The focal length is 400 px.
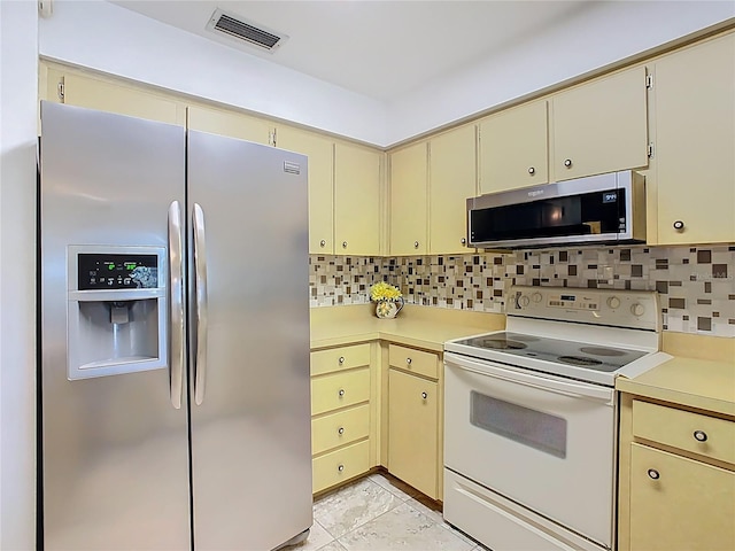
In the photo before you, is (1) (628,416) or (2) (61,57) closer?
(1) (628,416)

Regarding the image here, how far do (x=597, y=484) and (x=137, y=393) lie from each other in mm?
1574

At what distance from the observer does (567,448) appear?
146cm

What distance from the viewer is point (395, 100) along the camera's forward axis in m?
2.62

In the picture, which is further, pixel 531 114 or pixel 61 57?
pixel 531 114

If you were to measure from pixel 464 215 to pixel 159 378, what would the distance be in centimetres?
167

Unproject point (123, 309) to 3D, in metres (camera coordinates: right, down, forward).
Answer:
(-0.79, 0.11, 1.30)

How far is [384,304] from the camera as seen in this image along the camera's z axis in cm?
279

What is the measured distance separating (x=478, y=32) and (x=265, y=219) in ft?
4.38

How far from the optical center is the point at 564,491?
1466 millimetres

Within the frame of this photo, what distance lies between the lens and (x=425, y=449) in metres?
2.04

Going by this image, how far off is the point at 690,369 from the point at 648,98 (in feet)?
3.40

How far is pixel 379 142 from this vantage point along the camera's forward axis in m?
2.66

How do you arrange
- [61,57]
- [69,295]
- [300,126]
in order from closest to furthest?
[69,295] < [61,57] < [300,126]

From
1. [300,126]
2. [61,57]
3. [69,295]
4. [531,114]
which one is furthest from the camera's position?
[300,126]

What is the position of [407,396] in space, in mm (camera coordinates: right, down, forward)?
(209, 639, 2125)

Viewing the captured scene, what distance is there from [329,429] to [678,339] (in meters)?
1.64

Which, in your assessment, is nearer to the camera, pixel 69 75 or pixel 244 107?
pixel 69 75

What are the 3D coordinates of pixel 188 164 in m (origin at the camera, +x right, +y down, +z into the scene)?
(-0.62, -0.38, 1.40)

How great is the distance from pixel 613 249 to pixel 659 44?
0.84 meters

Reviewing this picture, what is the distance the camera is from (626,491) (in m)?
1.33

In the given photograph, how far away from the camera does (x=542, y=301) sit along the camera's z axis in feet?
6.87

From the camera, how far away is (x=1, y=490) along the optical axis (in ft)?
3.98
